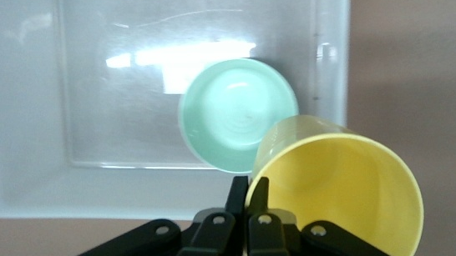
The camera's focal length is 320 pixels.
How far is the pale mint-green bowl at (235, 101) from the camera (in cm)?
36.2
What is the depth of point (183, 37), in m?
0.367
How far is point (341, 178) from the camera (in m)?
0.206
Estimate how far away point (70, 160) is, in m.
0.385
